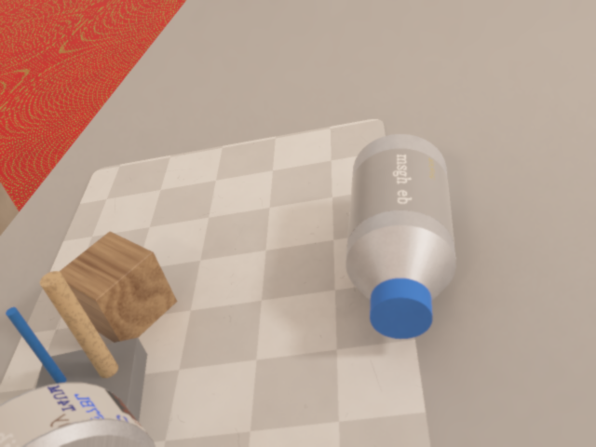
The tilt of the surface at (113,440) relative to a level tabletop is 89°.
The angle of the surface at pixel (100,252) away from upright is 90°.
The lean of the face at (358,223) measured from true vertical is 48°.
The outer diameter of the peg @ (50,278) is 0.01 m.
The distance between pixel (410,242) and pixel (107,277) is 0.17 m.
